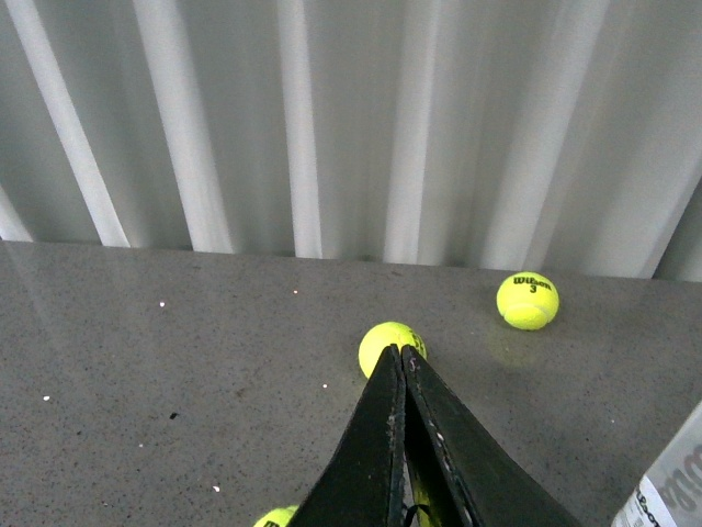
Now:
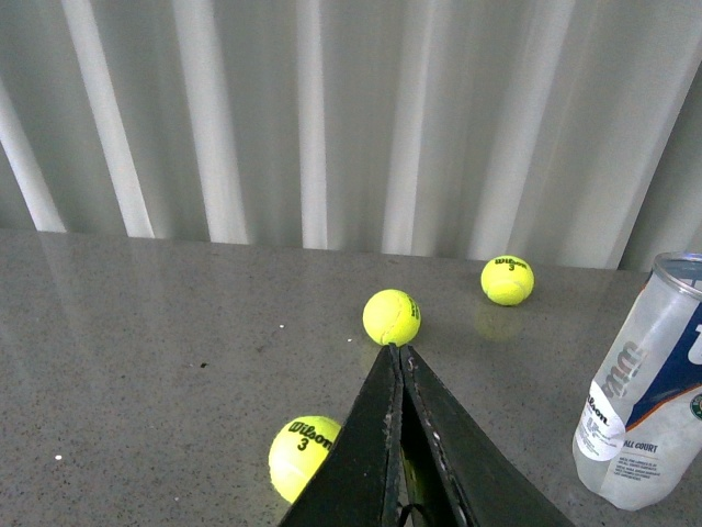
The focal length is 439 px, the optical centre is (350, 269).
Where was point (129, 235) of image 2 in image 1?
[103, 244]
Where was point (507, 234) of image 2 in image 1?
[527, 240]
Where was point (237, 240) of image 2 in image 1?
[221, 249]
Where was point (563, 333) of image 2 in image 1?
[592, 365]
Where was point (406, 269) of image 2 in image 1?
[411, 283]
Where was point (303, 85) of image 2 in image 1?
[288, 74]
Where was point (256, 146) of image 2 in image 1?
[237, 145]
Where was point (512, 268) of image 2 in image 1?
[534, 289]
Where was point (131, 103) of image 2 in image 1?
[89, 99]
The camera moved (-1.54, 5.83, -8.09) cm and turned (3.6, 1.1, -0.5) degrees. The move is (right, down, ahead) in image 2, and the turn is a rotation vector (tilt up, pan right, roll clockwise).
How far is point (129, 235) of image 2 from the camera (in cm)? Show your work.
In image 1: (103, 244)
Lens distortion: small
Without the rotation = (103, 244) rotated by (-3.6, -1.1, 0.5) degrees = (92, 269)
Parallax in x = 92 - 129 = -37 px
Pixels from centre = 92 - 350 = -258 px
Depth = (focal length * move right - pixels from centre * move ahead) / parallax = (439 * (-1.54) - (-258) * (-8.09)) / (-37) = (-676.06 - 2087.22) / (-37) = -2763.28 / (-37) = 74.7 cm
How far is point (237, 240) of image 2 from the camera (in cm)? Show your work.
In image 1: (221, 249)
Lens distortion: small
Without the rotation = (221, 249) rotated by (-3.6, -1.1, 0.5) degrees = (212, 275)
Parallax in y = 275 - 240 = 35 px
Pixels from centre = 275 - 269 = 6 px
Depth = (focal length * move down - pixels from centre * move ahead) / parallax = (439 * 5.83 - 6 * (-8.09)) / 35 = (2559.37 - (-48.54)) / 35 = 2607.91 / 35 = 74.5 cm
